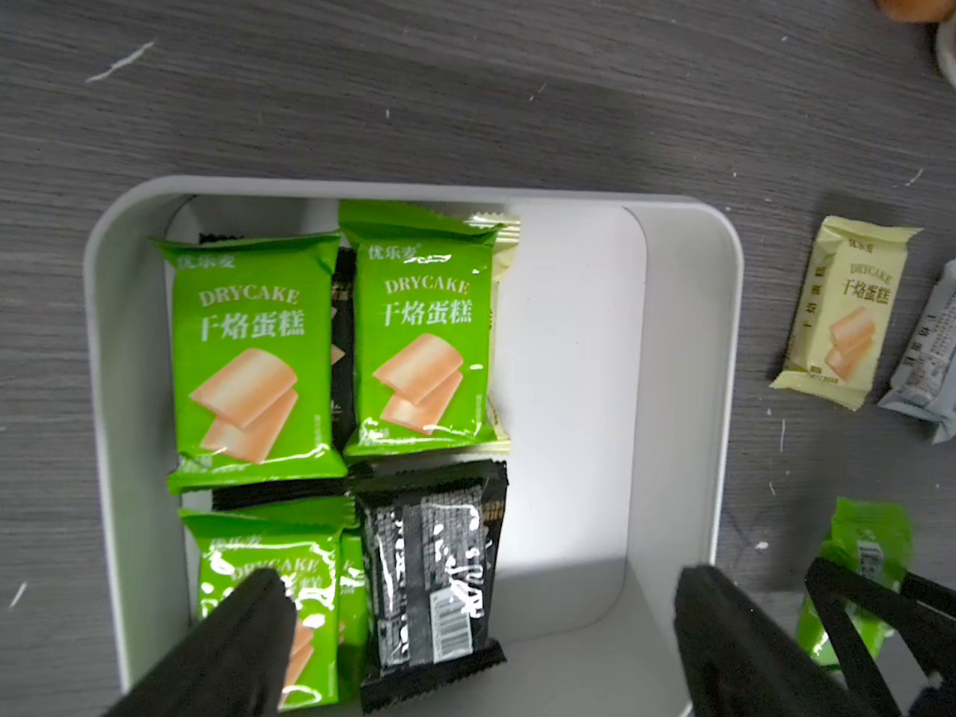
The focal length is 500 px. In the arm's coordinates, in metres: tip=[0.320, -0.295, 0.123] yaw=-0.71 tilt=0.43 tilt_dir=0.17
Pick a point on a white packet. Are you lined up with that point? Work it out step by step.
White packet: at (942, 375)
Going straight down, the gripper lands at: (402, 447)
Offset right in the picture ≈ 0.280 m
Offset up in the picture ≈ -0.001 m
Picture right, in the arm's axes = (cos(yaw), sin(yaw)) = (cos(-0.71), sin(-0.71)) = (0.758, -0.652)
Picture up, in the arm's axes = (-sin(yaw), cos(yaw)) = (0.652, 0.758)
Move = offset right × picture right + offset up × picture up = 0.280 × (0.758, -0.652) + (-0.001) × (0.652, 0.758) = (0.212, -0.183) m
Goal = tip + move = (0.320, -0.295) + (0.212, -0.183) = (0.532, -0.478) m
Distance to move = √(0.212² + (-0.183)²) = 0.280 m
Lined up (within 0.02 m)? 0.280 ≥ 0.02, so no
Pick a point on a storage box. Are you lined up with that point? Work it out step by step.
Storage box: at (618, 309)
Going straight down, the gripper lands at: (402, 447)
Offset right in the picture ≈ 0.098 m
Offset up in the picture ≈ 0.037 m
Picture right, in the arm's axes = (cos(yaw), sin(yaw)) = (cos(-0.71), sin(-0.71)) = (0.758, -0.652)
Picture up, in the arm's axes = (-sin(yaw), cos(yaw)) = (0.652, 0.758)
Move = offset right × picture right + offset up × picture up = 0.098 × (0.758, -0.652) + 0.037 × (0.652, 0.758) = (0.098, -0.036) m
Goal = tip + move = (0.320, -0.295) + (0.098, -0.036) = (0.418, -0.331) m
Distance to move = √(0.098² + (-0.036)²) = 0.104 m
Lined up (within 0.02 m)? 0.104 ≥ 0.02, so no
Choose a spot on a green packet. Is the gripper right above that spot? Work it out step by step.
Green packet: at (248, 288)
Going straight down, the gripper lands at: (402, 447)
Offset right in the picture ≈ -0.044 m
Offset up in the picture ≈ 0.052 m
Picture right, in the arm's axes = (cos(yaw), sin(yaw)) = (cos(-0.71), sin(-0.71)) = (0.758, -0.652)
Picture up, in the arm's axes = (-sin(yaw), cos(yaw)) = (0.652, 0.758)
Move = offset right × picture right + offset up × picture up = -0.044 × (0.758, -0.652) + 0.052 × (0.652, 0.758) = (0.001, 0.068) m
Goal = tip + move = (0.320, -0.295) + (0.001, 0.068) = (0.321, -0.227) m
Distance to move = √(0.001² + 0.068²) = 0.068 m
Lined up (within 0.02 m)? 0.068 ≥ 0.02, so no
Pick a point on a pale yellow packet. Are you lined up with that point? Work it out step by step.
Pale yellow packet: at (857, 253)
Going straight down, the gripper lands at: (402, 447)
Offset right in the picture ≈ 0.213 m
Offset up in the picture ≈ 0.058 m
Picture right, in the arm's axes = (cos(yaw), sin(yaw)) = (cos(-0.71), sin(-0.71)) = (0.758, -0.652)
Picture up, in the arm's axes = (-sin(yaw), cos(yaw)) = (0.652, 0.758)
Move = offset right × picture right + offset up × picture up = 0.213 × (0.758, -0.652) + 0.058 × (0.652, 0.758) = (0.199, -0.095) m
Goal = tip + move = (0.320, -0.295) + (0.199, -0.095) = (0.519, -0.390) m
Distance to move = √(0.199² + (-0.095)²) = 0.221 m
Lined up (within 0.02 m)? 0.221 ≥ 0.02, so no
